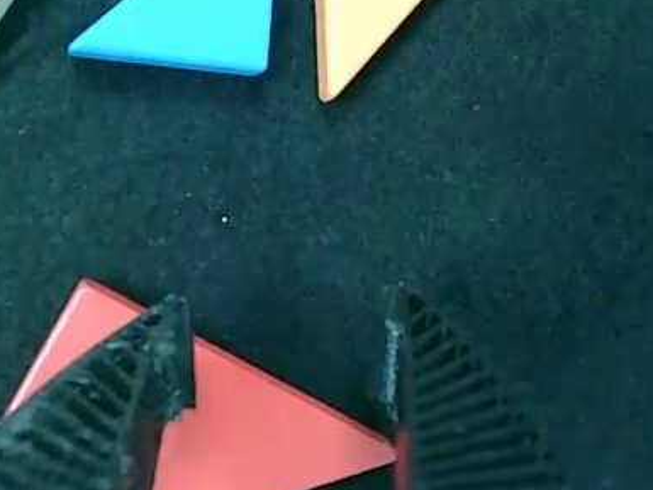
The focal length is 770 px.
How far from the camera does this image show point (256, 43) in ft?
0.44

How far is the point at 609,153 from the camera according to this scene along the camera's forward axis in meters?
0.16

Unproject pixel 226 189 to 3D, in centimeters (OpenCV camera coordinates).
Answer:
(-1.9, -1.1, 14.3)

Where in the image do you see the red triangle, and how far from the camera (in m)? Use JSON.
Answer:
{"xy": [231, 445], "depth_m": 0.142}

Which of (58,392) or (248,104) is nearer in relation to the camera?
(58,392)

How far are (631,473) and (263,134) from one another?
0.11m

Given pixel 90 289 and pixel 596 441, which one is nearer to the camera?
pixel 90 289

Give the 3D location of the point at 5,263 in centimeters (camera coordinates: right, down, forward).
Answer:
(-5.8, 0.3, 13.4)

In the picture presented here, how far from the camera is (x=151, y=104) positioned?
5.43 inches

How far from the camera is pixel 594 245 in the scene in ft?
0.54

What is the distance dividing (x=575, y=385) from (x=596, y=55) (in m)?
0.07

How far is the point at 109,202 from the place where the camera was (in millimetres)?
138

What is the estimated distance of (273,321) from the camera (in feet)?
0.49

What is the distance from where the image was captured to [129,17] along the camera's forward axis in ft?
0.42

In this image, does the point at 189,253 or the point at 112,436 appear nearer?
the point at 112,436

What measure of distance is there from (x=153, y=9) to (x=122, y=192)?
1.30 inches

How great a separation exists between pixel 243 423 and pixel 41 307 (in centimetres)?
4.3

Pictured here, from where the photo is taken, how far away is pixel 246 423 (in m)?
0.14
